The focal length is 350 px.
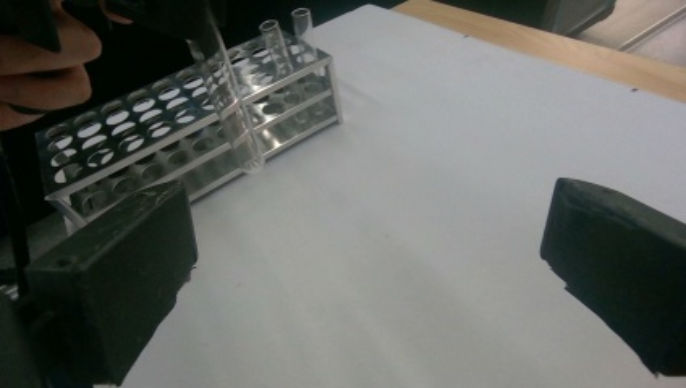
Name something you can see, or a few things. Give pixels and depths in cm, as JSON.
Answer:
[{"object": "white table", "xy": [421, 185], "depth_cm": 29.0}, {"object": "metal test-tube rack", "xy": [122, 136], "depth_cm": 27.4}]

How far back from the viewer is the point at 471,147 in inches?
12.22

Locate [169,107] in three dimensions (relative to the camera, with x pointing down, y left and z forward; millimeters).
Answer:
(-74, 146, 296)

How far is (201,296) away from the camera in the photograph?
0.821 feet

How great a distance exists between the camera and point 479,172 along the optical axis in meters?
0.290

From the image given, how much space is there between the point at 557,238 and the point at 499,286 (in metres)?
0.160

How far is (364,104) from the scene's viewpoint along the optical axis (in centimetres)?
37.9

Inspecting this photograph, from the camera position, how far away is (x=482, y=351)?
19.9 cm

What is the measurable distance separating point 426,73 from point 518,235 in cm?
23.1

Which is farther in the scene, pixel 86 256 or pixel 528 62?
pixel 528 62

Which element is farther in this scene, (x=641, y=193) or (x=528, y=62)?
(x=528, y=62)

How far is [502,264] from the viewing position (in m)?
0.232

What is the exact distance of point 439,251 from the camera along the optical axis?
0.246 meters

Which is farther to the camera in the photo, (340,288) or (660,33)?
(660,33)

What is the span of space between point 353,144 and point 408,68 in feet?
0.476

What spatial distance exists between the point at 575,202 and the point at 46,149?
0.355m

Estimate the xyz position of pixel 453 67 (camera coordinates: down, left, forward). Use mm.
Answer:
(-148, -130, 404)

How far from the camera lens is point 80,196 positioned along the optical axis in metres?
0.275
